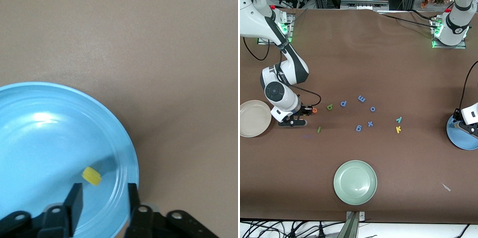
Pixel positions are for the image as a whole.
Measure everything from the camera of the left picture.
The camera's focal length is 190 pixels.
Depth of the surface at (x=8, y=127) minus depth of the surface at (x=69, y=209)? 0.075 metres.
If you measured straight from the surface at (x=142, y=223) to the blue plate at pixel (x=125, y=139) with a ruler, what would you get? 0.107 metres.
dist the surface at (x=138, y=152) to the surface at (x=83, y=16)? 0.159 metres.
The blue plate at pixel (x=125, y=139) — depth? 0.200 metres.
How far off is the surface at (x=142, y=223) from whoever took this picture? 0.099 metres.
Find which of the surface at (x=83, y=16) and the surface at (x=166, y=165) lies farther from the camera. The surface at (x=166, y=165).
Let me know the depth of the surface at (x=11, y=34). 0.192 metres.
The surface at (x=138, y=152) is how far from the camera? 0.224 metres.
